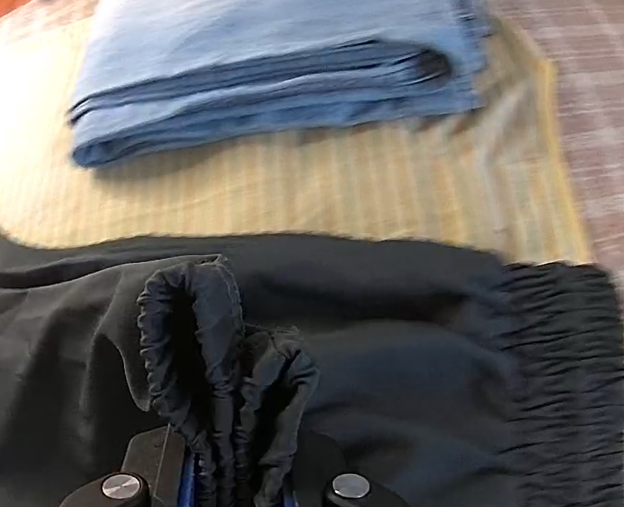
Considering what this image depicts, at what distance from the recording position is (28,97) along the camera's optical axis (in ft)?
0.99

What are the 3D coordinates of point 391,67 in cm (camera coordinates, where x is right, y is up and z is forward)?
(4.1, 9.0, 21.7)

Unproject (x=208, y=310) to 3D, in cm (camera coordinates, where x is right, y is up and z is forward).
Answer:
(-1.7, -0.9, 7.5)

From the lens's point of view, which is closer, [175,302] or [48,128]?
[175,302]

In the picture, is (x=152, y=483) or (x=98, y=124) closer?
(x=152, y=483)

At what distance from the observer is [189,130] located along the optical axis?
0.787 feet

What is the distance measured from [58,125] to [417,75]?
232mm

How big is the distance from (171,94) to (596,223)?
0.749 feet

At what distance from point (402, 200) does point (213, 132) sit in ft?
0.34

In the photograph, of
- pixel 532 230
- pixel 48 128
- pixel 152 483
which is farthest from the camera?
pixel 48 128

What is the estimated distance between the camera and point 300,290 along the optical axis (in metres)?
0.18

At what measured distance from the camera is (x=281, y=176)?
237mm

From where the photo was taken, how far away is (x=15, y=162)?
28.0 centimetres

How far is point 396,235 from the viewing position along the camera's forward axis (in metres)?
0.22

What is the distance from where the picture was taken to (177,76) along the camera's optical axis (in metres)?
0.23

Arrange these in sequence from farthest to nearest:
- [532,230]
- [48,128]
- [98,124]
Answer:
[48,128] → [98,124] → [532,230]

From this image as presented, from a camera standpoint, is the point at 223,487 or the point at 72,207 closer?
the point at 223,487

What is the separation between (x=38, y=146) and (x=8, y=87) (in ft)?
0.31

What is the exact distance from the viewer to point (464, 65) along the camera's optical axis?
21.4 centimetres

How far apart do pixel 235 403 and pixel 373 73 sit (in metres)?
0.18

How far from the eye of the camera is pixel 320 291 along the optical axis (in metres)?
0.18

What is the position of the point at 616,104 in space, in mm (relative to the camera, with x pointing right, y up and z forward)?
(184, 87, 229)

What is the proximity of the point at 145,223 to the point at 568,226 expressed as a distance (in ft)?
0.71
